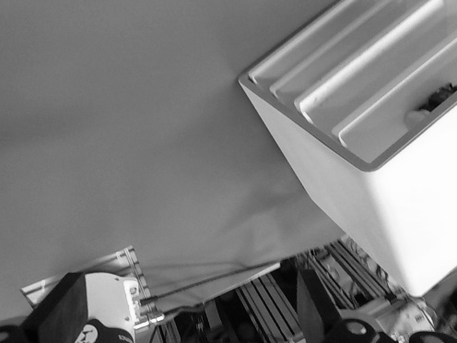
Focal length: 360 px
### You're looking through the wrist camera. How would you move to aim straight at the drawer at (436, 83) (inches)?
right by 10.7 and up by 4.3

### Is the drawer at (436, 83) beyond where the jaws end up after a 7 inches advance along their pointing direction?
Yes

